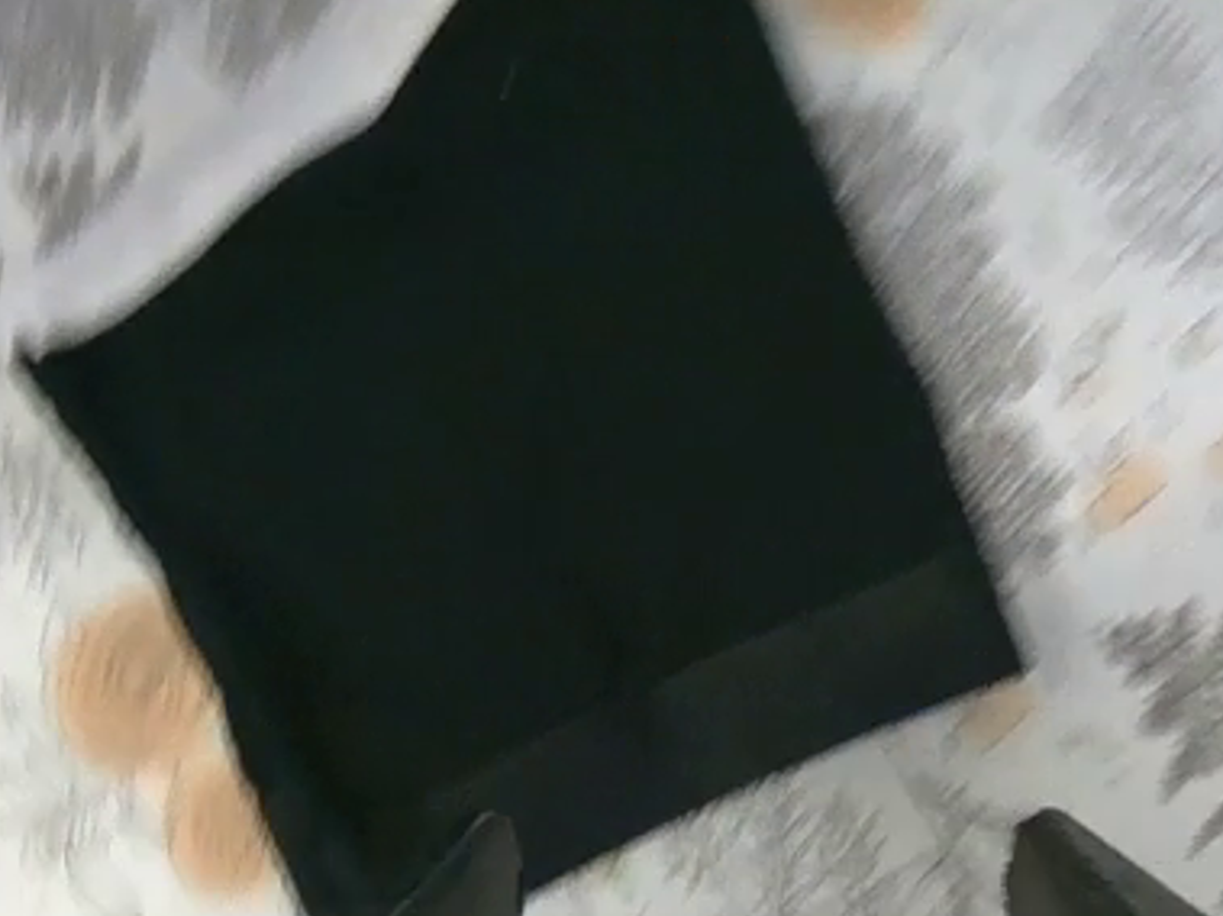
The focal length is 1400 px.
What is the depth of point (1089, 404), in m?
0.319
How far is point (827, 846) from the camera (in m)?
0.300
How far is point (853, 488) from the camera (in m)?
0.304
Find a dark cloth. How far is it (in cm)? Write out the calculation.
Position in the image: (501, 427)
Opposite edges: (159, 553), (848, 246)
Span in pixels = √((848 - 159)² + (553 - 246)²) = 754 px
True span ≈ 17.1 cm
Depth = focal length × true span / span in pixels = 1400 × 17.1 / 754 = 31.8 cm
